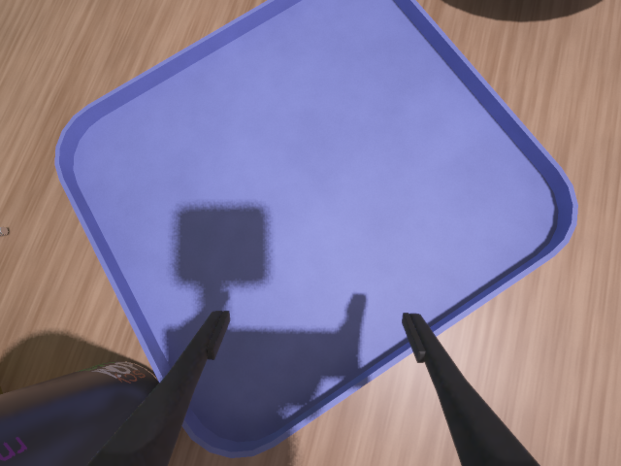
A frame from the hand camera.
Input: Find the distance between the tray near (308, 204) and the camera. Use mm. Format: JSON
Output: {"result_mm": 189}
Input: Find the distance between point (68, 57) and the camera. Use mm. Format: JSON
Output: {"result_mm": 220}
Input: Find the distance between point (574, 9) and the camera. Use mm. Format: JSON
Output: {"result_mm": 207}
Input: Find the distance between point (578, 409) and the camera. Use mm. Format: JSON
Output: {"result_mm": 164}
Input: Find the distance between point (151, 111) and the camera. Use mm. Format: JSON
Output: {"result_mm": 206}
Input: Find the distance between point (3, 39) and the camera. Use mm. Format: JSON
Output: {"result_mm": 226}
